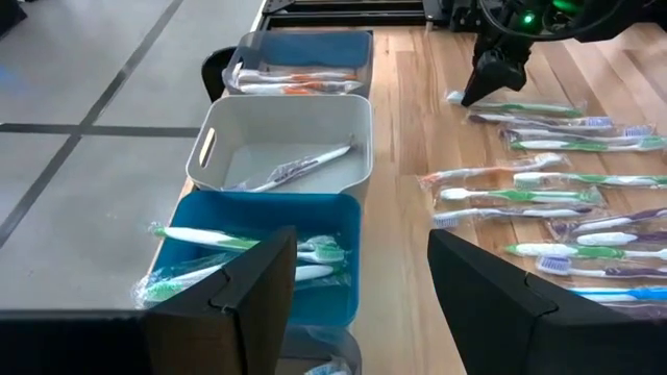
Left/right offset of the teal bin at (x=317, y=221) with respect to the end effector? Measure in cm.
left by 3.1 cm
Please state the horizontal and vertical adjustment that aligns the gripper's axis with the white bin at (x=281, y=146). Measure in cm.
left by 8.7 cm, then down by 4.8 cm
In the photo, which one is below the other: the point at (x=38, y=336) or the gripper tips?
the point at (x=38, y=336)
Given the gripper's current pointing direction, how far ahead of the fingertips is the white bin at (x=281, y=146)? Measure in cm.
36.7 cm
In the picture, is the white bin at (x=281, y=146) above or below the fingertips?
above
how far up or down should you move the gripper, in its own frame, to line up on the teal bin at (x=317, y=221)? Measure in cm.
down by 9.9 cm
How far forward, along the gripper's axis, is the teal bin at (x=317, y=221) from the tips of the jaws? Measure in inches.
9.1 in
